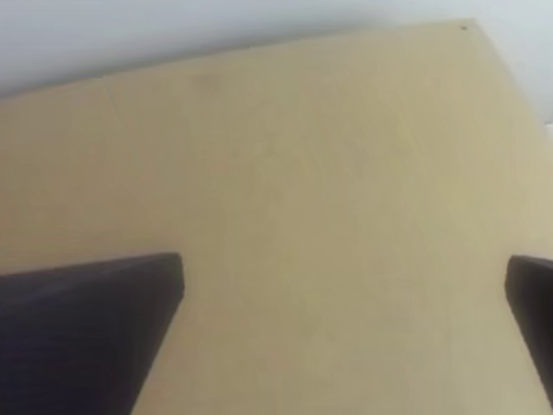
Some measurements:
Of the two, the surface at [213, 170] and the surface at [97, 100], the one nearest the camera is the surface at [213, 170].
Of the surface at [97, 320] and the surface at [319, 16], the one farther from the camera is the surface at [319, 16].
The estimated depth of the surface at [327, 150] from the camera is 46.5 cm.
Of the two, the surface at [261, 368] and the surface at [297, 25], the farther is the surface at [297, 25].
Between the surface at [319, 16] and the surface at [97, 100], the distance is 31.4 cm.
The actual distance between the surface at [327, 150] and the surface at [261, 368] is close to 20.2 cm.
